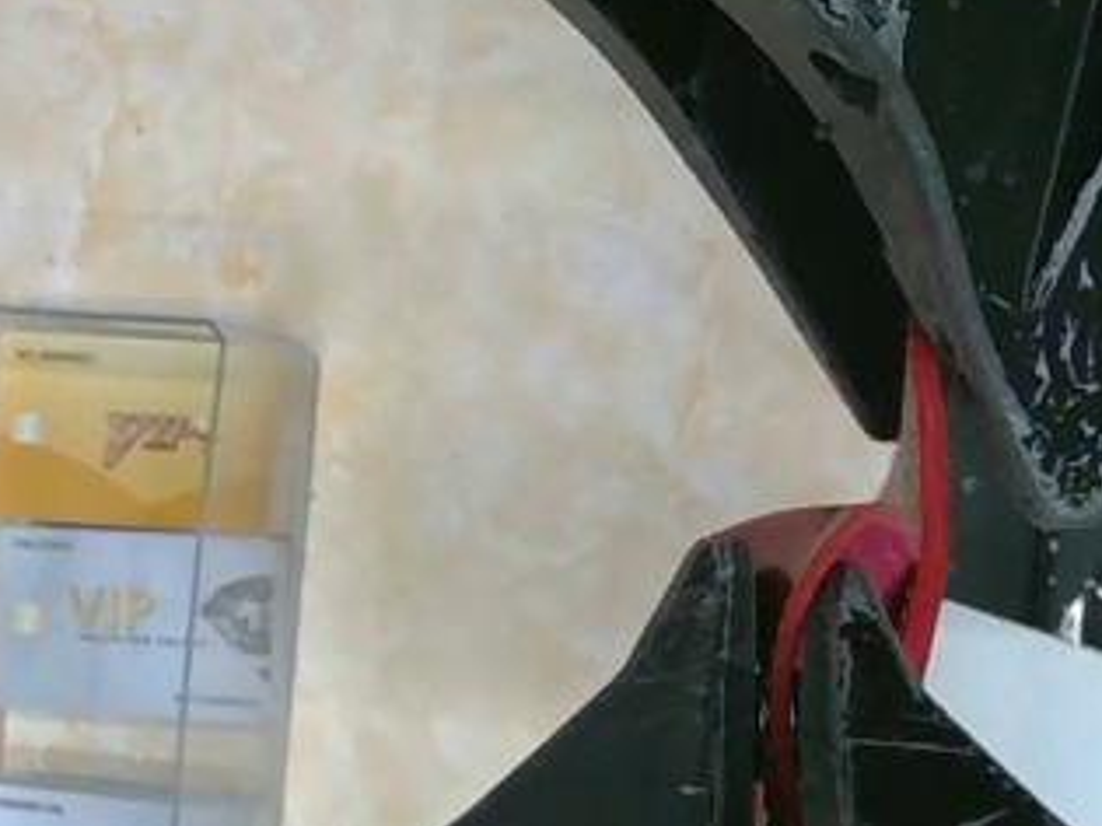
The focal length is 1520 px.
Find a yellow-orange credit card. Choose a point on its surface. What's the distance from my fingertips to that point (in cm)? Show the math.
Where the fingertips would meet: at (777, 600), depth ≈ 14.9 cm
Yellow-orange credit card: at (117, 411), depth ≈ 43.4 cm
Ahead = object depth - fingertip depth = 43.4 - 14.9 = 28.5 cm
Right of the fingertips ≈ -19.0 cm
Down from the fingertips ≈ -1.7 cm
Total distance = √(ahead² + right² + down²) = √(28.5² + (-19.0)² + (-1.7)²) = 34.3 cm
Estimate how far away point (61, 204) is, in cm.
46.6
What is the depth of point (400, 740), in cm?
44.4
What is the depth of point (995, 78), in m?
0.16
